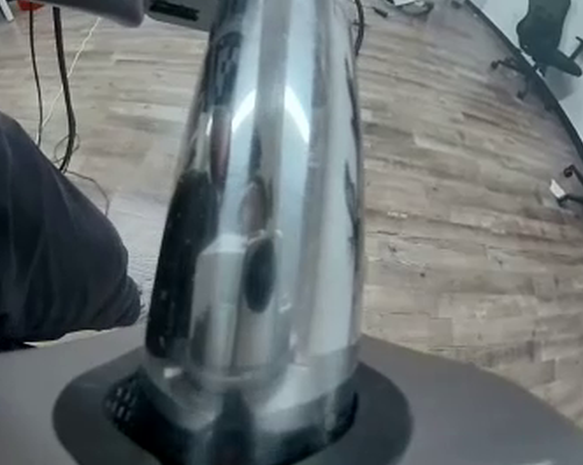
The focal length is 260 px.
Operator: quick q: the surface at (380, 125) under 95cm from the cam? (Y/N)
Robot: N
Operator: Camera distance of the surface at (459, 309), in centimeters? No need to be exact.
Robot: 96cm or so.
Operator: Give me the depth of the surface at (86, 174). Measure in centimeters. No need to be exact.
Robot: About 89cm.
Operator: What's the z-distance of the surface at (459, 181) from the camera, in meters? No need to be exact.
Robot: Depth: 1.21m.
